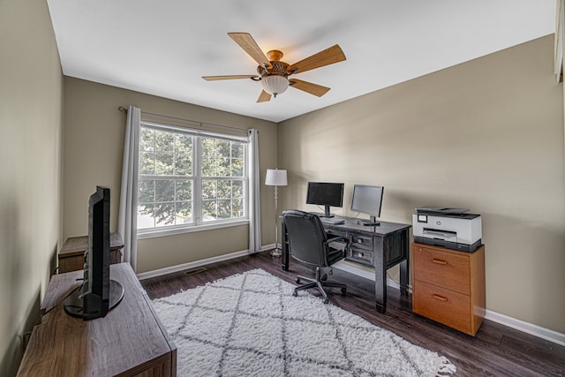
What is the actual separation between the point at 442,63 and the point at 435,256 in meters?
1.86

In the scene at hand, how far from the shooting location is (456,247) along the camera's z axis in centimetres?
208

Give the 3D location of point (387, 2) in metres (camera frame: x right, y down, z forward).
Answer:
(0.69, -1.22, 1.60)

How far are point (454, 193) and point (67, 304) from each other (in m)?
3.11

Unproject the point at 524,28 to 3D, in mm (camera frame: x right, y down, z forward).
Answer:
(1856, -1224, 1862)

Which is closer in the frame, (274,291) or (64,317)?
(64,317)

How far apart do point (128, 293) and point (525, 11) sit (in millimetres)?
3104

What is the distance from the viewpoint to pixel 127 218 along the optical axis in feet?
9.67

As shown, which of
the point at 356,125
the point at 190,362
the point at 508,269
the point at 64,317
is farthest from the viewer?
the point at 356,125

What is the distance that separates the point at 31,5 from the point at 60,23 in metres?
0.78

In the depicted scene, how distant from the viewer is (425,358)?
1743 millimetres

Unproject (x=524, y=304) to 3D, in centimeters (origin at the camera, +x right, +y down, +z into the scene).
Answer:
(206, 98, 207)

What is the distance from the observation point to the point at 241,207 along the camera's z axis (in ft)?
14.0

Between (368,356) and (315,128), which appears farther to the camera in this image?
(315,128)

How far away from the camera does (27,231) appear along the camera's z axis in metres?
1.21

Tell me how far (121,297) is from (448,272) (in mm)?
2417

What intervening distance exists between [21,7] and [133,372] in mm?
1545

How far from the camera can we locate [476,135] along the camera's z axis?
2.32 meters

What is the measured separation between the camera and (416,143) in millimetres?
2758

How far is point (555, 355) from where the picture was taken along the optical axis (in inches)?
70.1

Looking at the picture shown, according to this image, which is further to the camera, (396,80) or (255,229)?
(255,229)

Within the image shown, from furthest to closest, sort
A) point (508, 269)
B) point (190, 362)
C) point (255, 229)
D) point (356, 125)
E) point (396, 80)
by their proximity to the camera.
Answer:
point (255, 229) → point (356, 125) → point (396, 80) → point (508, 269) → point (190, 362)

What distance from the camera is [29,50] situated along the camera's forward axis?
1.19m
